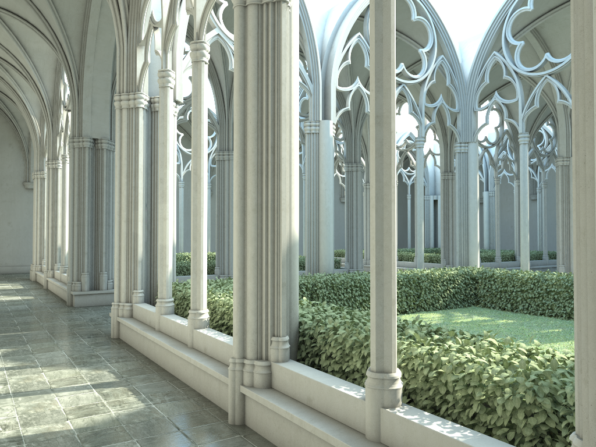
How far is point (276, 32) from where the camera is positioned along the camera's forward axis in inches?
184

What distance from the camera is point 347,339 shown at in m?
4.40

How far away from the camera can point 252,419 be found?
453 centimetres

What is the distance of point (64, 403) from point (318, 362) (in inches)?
104

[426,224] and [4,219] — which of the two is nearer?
[4,219]

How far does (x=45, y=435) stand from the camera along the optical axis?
4.41 metres

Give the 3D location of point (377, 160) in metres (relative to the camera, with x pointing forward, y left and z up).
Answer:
(3.44, -0.53, 0.42)

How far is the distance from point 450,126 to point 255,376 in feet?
33.2

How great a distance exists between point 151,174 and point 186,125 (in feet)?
60.8

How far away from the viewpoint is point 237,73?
15.6 feet

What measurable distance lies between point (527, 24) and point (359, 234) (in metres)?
7.67

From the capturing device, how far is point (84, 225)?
12399 mm

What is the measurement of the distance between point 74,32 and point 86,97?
4.83 feet

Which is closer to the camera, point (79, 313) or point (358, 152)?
point (79, 313)

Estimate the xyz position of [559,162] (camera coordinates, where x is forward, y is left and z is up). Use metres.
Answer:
(15.66, -7.92, 1.84)

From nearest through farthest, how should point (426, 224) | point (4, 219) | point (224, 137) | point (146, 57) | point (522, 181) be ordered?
point (146, 57)
point (522, 181)
point (224, 137)
point (4, 219)
point (426, 224)

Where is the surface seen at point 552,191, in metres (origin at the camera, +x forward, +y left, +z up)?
(29.48, -14.51, 1.81)

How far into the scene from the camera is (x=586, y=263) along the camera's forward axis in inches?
88.8

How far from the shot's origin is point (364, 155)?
2348 cm

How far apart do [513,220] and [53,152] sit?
25925 mm

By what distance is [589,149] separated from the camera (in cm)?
222

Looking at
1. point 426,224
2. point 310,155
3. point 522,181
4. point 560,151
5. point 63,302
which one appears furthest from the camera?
point 426,224

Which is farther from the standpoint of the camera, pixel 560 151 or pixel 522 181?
pixel 560 151
